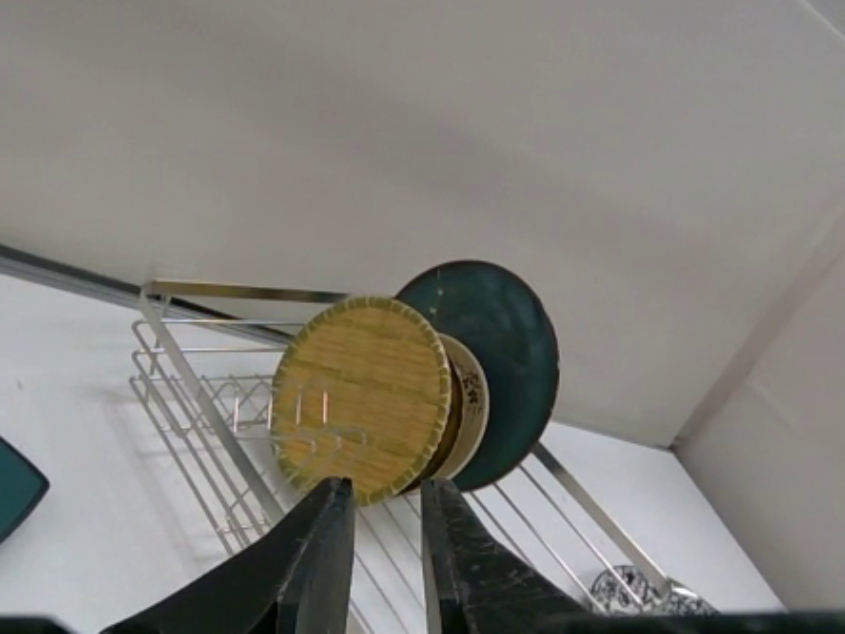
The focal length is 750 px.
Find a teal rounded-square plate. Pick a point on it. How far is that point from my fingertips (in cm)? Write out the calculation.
Where the fingertips would meet: at (383, 490), depth ≈ 14.9 cm
Teal rounded-square plate: at (472, 301), depth ≈ 66.4 cm
Ahead = object depth - fingertip depth = 66.4 - 14.9 = 51.5 cm
Right of the fingertips ≈ 5.9 cm
Down from the fingertips ≈ -11.1 cm
Straight-line distance = √(ahead² + right² + down²) = √(51.5² + 5.9² + (-11.1)²) = 53.0 cm
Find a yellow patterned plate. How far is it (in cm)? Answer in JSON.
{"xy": [362, 377], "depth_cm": 62.2}
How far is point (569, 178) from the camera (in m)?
0.820
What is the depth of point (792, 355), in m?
1.020
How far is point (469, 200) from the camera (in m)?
0.806
